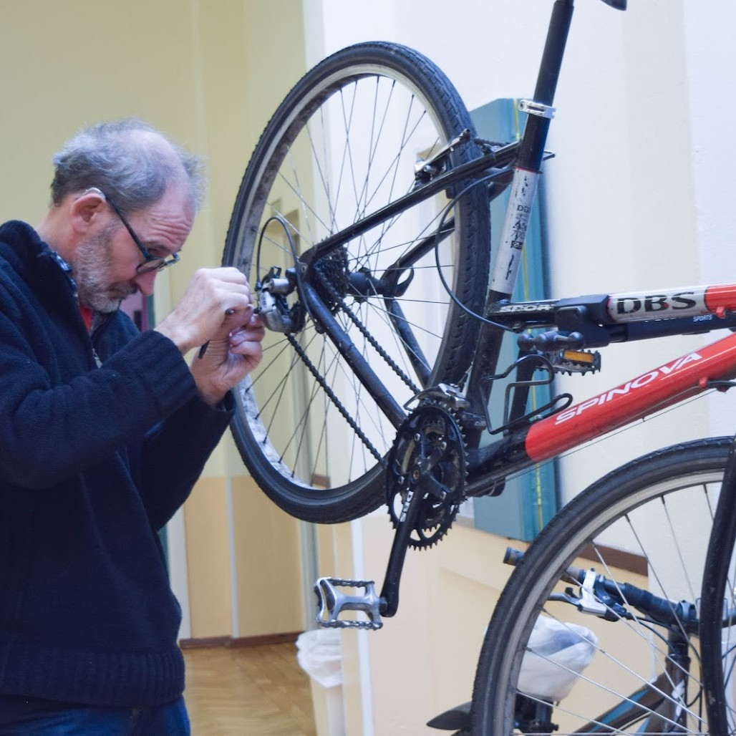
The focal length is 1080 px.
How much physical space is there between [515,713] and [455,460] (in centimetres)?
31

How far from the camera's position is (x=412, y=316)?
110 inches

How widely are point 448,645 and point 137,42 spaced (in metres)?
3.54

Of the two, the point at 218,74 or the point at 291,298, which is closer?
the point at 291,298

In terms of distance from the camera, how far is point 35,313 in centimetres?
132

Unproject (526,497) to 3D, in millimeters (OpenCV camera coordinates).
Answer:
(327, 266, 2221)

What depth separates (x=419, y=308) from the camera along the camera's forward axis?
2.78m

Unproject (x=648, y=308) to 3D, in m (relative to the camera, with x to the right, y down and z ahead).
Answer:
(0.26, -0.05, 0.99)

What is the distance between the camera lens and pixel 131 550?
1383mm

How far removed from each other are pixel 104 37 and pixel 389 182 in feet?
9.24

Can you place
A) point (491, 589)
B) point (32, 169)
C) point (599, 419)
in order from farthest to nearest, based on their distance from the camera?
point (32, 169)
point (491, 589)
point (599, 419)

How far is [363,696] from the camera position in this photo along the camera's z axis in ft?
9.90

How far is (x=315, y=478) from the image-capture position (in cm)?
412

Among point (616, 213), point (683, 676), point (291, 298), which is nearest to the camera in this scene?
point (683, 676)

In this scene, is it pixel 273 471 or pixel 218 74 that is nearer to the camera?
pixel 273 471

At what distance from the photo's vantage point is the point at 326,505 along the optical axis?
1499 mm

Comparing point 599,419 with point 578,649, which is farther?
point 578,649

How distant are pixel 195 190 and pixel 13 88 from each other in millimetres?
3874

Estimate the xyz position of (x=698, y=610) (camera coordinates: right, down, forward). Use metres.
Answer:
(0.33, 0.24, 1.07)

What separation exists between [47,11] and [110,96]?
48 centimetres

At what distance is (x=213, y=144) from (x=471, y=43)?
2814 mm

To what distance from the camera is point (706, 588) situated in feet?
3.15

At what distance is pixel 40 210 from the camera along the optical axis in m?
5.06
